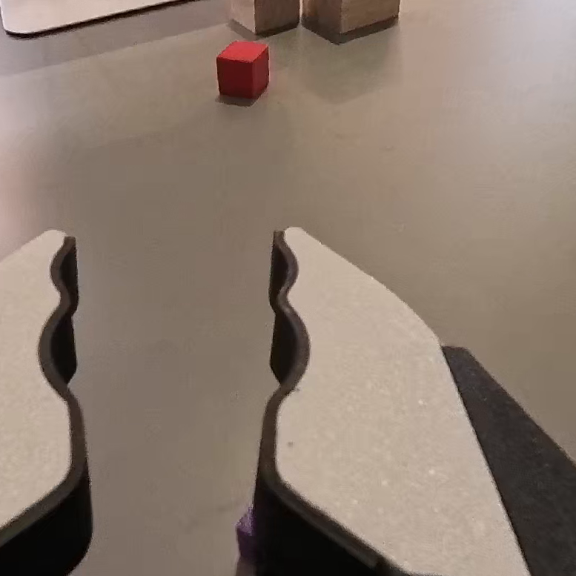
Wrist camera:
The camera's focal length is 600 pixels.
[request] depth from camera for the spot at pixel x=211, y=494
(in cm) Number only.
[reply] 20
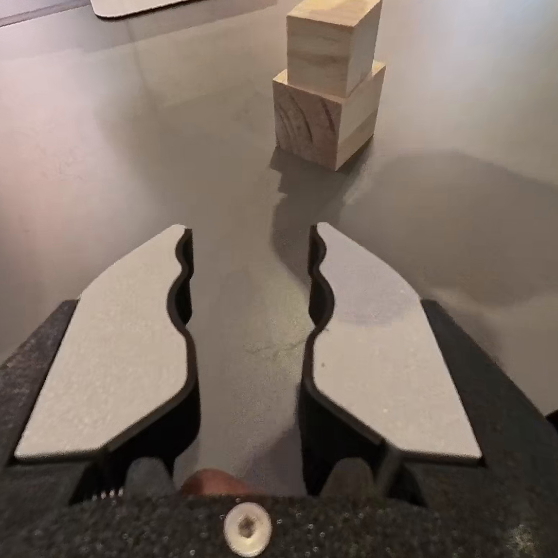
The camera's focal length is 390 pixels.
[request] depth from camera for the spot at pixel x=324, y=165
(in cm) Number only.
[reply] 26
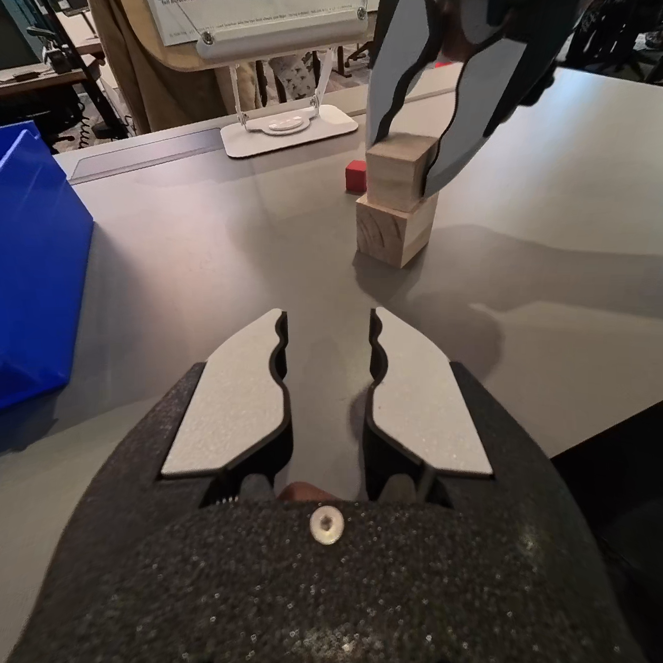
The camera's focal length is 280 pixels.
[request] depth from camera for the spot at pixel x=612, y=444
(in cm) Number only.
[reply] 27
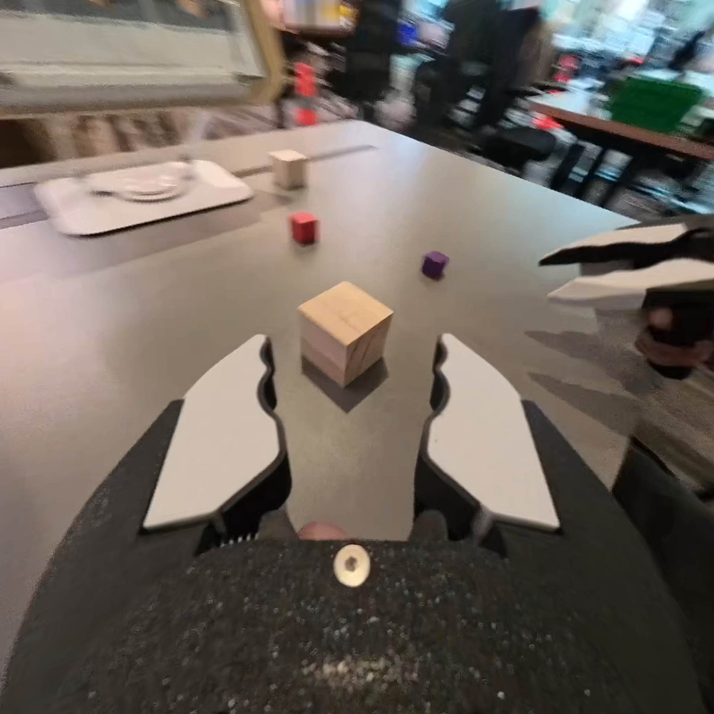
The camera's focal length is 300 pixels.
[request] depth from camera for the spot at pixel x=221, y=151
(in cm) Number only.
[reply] 54
